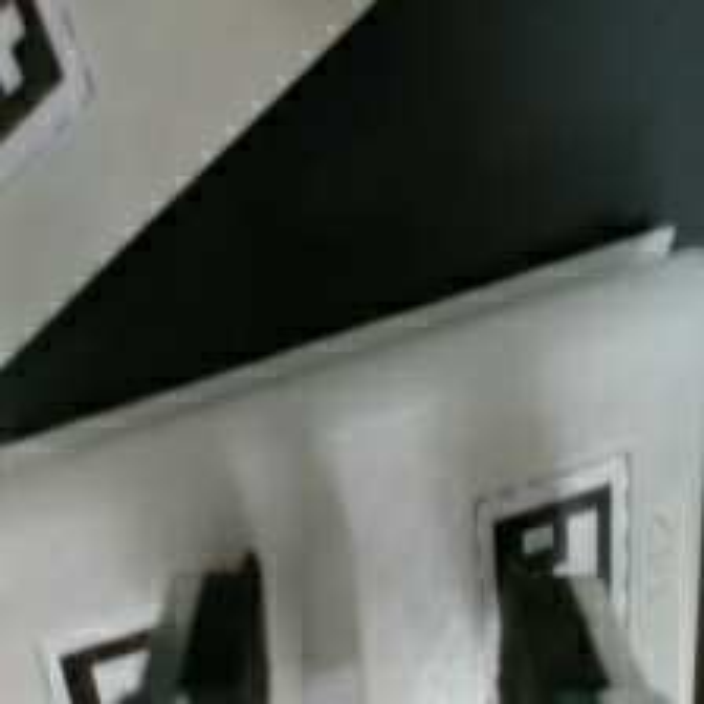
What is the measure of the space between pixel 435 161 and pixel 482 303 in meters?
0.01

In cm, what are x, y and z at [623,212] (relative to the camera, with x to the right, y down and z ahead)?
(4.6, -1.3, 8.5)

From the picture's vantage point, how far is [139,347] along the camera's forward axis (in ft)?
0.28

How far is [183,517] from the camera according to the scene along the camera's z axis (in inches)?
3.15

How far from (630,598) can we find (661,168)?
0.04m

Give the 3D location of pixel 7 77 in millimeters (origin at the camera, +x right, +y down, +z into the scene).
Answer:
(-52, -23, 74)

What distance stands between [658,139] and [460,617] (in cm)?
5.6

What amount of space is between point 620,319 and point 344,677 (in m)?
0.05

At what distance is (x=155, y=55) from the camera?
7.5 cm

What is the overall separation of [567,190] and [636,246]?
12 mm

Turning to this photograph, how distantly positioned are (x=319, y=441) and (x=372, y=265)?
1.9 centimetres

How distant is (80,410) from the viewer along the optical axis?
8.7 cm

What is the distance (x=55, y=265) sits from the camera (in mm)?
79

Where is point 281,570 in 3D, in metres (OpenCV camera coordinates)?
(-0.013, 0.021, 0.083)

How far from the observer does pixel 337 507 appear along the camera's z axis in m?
0.08

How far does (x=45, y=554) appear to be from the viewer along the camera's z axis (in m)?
0.08

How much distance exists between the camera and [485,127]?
0.08 meters

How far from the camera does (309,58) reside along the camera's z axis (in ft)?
0.25
